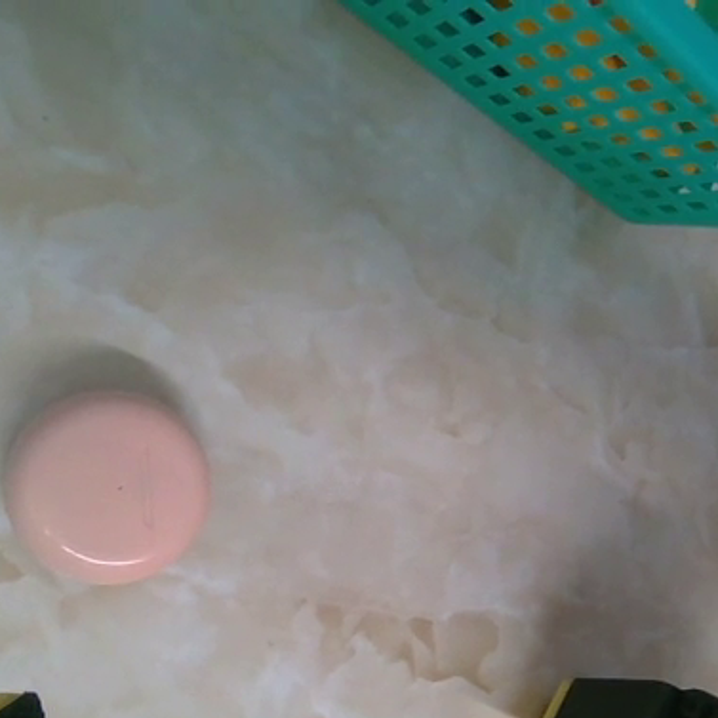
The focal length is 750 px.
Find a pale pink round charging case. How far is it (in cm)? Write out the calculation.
Pixel: (107, 486)
Endpoints: (6, 488), (208, 488)
Size in pixels = 208 − 6 = 202 px
Real size ≈ 4.8 cm
Depth = focal length × real size / size in pixels = 750 × 4.8 / 202 = 17.8 cm
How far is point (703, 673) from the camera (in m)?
0.34
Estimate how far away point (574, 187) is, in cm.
29.5
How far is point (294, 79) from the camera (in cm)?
23.0
